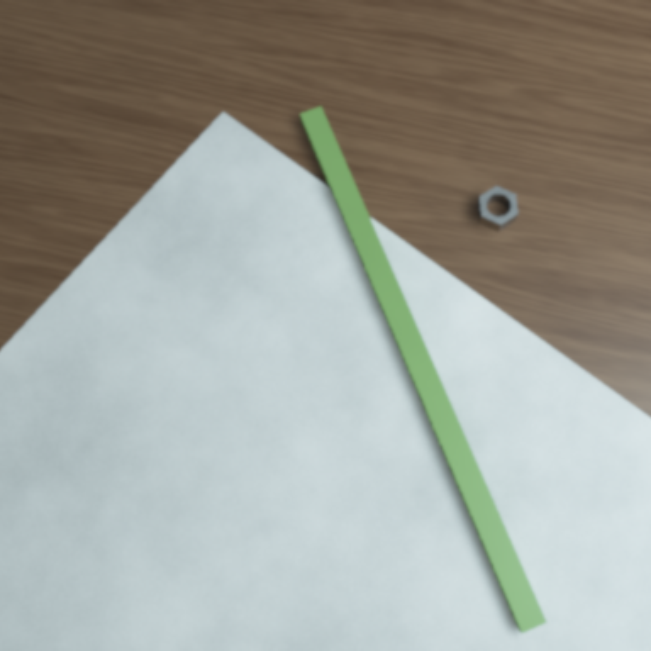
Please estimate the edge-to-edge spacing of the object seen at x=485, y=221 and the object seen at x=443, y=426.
4.5 cm

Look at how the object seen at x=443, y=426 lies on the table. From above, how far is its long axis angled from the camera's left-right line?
69 degrees

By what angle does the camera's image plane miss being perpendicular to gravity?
16 degrees

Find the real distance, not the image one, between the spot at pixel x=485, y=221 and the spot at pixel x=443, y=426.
9.3 cm

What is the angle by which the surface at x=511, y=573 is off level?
0 degrees

